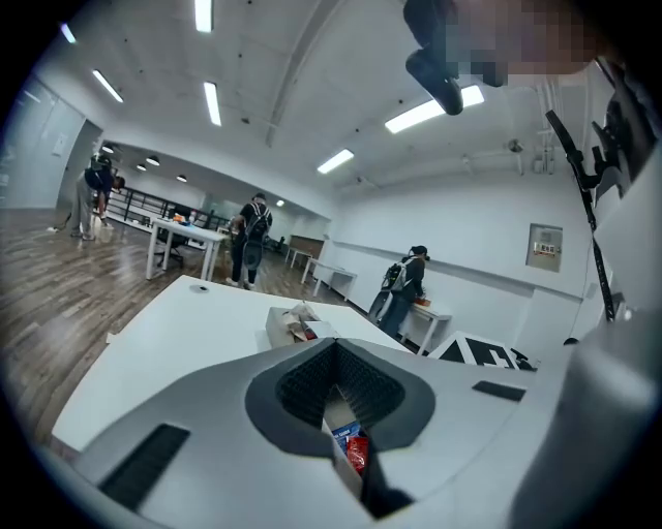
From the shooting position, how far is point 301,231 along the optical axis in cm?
617.9

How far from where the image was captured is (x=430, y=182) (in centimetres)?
247.5

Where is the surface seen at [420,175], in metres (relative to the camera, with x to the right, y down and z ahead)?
(1.693, -1.695, 2.594)

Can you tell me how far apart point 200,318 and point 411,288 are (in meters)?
2.07

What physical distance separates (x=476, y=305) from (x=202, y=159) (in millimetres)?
6196

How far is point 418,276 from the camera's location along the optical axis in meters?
1.84

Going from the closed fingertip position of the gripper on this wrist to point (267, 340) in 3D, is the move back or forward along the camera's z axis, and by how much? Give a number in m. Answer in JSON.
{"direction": "forward", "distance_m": 0.222}

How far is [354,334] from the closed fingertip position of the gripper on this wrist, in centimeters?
47.9

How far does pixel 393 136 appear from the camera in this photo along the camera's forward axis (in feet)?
7.18

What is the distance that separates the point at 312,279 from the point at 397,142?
4.23 m

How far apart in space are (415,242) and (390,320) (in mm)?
1482

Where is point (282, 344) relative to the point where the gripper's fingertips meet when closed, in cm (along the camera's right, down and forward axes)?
(-10.2, 10.1, 15.4)

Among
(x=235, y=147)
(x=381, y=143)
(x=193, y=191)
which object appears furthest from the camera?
(x=193, y=191)

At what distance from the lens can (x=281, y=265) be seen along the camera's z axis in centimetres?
551.2

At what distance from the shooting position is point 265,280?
314.1 cm

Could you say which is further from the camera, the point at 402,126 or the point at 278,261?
the point at 278,261

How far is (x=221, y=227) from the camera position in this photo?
13.174ft

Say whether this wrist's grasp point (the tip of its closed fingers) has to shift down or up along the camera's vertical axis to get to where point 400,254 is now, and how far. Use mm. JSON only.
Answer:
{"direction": "up", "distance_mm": 188}

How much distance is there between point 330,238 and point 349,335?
14.892 ft

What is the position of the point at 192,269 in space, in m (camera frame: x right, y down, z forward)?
(-2.330, 0.122, 2.082)

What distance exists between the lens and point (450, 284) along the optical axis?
200.2 centimetres

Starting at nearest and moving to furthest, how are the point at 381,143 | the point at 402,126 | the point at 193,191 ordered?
the point at 402,126, the point at 381,143, the point at 193,191

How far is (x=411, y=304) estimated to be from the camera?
188.0 cm

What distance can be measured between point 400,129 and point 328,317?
226.0cm

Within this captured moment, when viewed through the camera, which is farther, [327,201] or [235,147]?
[327,201]

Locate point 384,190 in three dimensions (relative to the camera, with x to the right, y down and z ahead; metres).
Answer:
(1.220, -1.718, 3.482)
